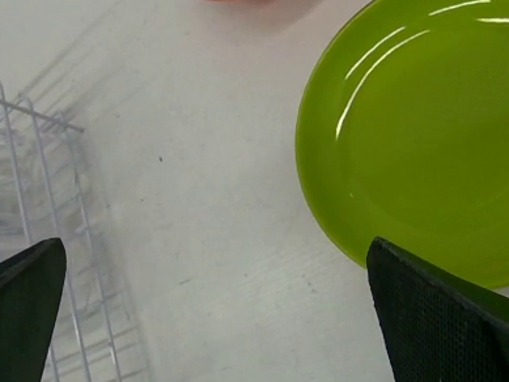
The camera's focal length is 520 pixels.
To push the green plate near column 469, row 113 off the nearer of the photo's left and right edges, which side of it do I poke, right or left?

left

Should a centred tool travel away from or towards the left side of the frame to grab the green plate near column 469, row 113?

away from

